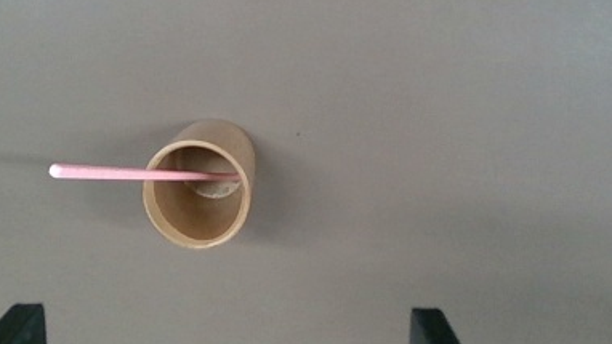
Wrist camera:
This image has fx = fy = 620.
With zero at the image's left edge, would a horizontal ruler reading at the brown cup at (197, 215) exceed one at the thin pink chopstick at (63, 170)?
Yes
If something is placed just left of the brown cup at (197, 215) in the picture, is it on the side of the brown cup at (197, 215) that faces the thin pink chopstick at (63, 170)?
Yes
